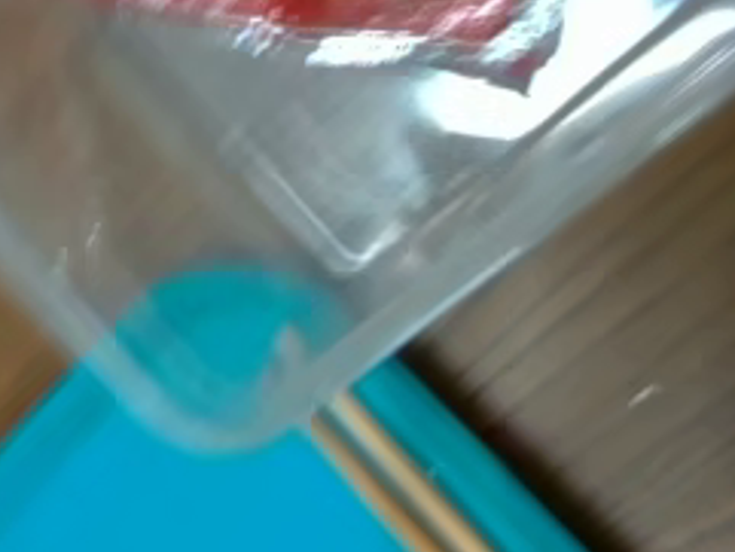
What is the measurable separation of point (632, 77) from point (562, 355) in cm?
7.4

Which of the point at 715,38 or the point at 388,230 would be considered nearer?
the point at 715,38

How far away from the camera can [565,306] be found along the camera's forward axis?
0.263m

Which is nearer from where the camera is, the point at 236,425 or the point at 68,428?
the point at 236,425

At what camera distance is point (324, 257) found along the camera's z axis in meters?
0.271

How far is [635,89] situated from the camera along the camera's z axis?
24.4 cm

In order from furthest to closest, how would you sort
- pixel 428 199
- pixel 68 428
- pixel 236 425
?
pixel 68 428 > pixel 428 199 > pixel 236 425

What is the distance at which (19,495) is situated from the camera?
0.319 meters

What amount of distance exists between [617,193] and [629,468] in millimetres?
73

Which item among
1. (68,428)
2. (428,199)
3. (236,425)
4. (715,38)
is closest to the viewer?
(236,425)

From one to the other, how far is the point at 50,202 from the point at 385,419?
0.375 feet

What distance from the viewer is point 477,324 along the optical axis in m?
0.271

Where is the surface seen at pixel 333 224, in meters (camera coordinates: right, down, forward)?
(-0.009, -0.014, 0.269)

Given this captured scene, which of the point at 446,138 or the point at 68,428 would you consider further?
the point at 68,428

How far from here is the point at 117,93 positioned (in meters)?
0.272

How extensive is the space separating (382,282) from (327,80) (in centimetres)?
5.6

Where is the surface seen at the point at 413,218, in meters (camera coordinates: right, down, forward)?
(0.012, -0.016, 0.263)

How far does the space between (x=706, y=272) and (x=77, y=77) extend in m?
0.175

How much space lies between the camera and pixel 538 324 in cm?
26.6

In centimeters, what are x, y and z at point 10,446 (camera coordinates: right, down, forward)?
(-11.3, 5.4, 30.9)

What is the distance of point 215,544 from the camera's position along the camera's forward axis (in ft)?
0.996

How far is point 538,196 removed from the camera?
0.841ft

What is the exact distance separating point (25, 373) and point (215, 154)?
0.337 ft
